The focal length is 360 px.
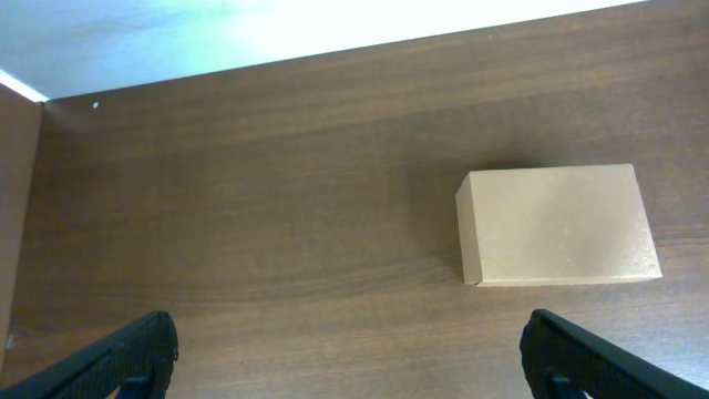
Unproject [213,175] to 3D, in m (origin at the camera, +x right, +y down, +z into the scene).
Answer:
(-0.238, -0.041, 0.597)

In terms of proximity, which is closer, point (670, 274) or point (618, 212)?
point (618, 212)

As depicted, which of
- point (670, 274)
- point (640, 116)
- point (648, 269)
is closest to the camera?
point (648, 269)

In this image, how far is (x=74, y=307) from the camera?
0.550m

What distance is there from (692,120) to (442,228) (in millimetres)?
424

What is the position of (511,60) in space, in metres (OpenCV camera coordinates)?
(0.262, -0.237, 0.607)

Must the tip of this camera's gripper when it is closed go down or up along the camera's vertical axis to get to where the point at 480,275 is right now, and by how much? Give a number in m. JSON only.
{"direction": "down", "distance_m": 0.054}

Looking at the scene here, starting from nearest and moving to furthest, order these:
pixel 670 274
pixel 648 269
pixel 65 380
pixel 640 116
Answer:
1. pixel 65 380
2. pixel 648 269
3. pixel 670 274
4. pixel 640 116

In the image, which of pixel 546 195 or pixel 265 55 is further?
pixel 265 55

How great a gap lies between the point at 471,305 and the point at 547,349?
445 mm

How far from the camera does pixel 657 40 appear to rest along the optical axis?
59.2cm

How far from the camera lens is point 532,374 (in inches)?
3.53

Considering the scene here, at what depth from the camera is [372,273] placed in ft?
1.719

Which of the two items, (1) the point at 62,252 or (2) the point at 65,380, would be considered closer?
(2) the point at 65,380

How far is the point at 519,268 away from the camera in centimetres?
40.9

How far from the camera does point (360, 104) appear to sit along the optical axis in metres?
0.610

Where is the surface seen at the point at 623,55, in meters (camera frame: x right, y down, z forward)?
(0.442, -0.240, 0.590)

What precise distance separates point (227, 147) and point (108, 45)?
0.248 meters

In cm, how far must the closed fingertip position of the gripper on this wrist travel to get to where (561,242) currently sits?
39.7

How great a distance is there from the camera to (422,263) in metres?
0.522

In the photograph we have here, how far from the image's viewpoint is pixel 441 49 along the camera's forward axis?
626mm

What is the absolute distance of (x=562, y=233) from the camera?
416 mm

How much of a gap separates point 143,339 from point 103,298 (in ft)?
1.947

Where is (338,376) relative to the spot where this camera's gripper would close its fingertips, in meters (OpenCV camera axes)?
(-0.024, 0.205, 0.392)

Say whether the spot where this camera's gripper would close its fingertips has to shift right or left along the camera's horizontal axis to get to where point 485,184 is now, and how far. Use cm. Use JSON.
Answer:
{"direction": "right", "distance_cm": 16.0}

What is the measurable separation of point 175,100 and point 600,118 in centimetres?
72.2

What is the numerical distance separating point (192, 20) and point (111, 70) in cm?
20.0
